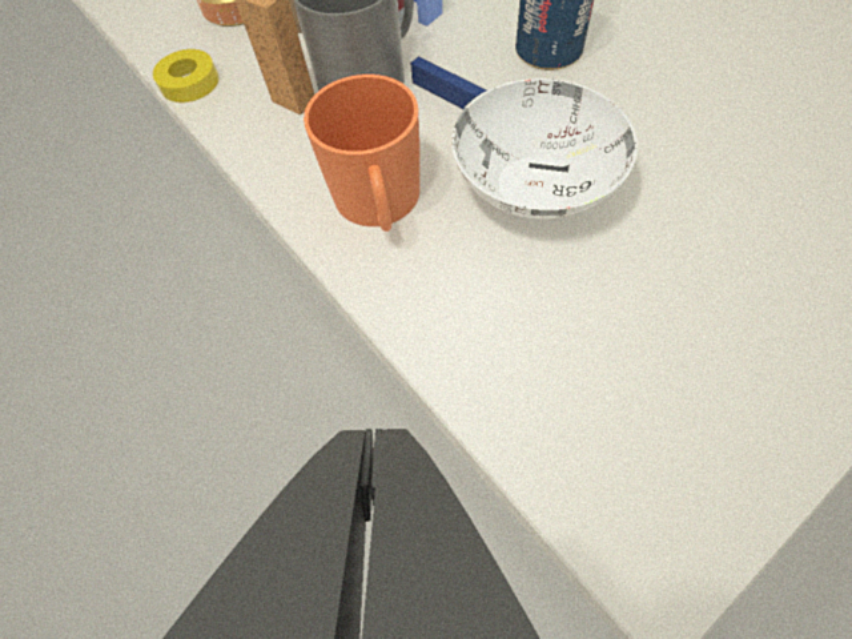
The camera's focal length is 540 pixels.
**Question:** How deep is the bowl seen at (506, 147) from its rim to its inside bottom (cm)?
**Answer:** 5.4 cm

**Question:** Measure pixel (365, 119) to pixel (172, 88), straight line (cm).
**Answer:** 24.1 cm

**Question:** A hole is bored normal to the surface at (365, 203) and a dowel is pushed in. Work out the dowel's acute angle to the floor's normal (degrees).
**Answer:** 86 degrees

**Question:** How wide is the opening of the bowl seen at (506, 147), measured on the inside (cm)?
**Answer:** 15.0 cm

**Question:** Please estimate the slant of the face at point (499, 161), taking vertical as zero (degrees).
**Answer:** 51 degrees

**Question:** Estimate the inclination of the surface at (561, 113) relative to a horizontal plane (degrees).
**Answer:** 53 degrees

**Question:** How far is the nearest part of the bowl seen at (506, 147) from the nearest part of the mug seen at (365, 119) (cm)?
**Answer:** 2.7 cm

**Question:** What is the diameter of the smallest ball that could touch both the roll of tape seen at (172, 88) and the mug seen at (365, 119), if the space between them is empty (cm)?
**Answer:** 20.2 cm

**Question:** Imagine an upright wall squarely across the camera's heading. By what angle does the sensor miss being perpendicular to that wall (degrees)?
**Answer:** 29 degrees

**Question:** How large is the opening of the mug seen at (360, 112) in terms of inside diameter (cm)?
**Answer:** 8.5 cm

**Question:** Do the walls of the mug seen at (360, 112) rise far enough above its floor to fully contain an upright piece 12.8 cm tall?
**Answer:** Nope

